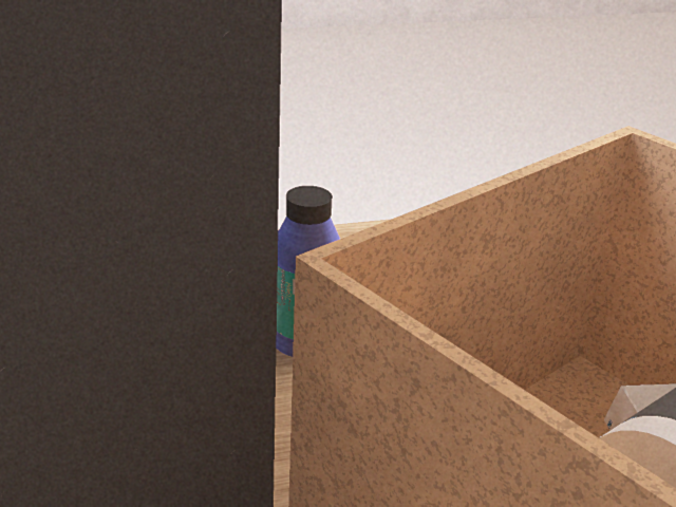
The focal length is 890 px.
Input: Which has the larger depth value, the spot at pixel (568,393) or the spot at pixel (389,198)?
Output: spot at pixel (389,198)
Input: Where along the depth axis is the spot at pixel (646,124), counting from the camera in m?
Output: 2.805
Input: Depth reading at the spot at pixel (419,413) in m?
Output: 0.359
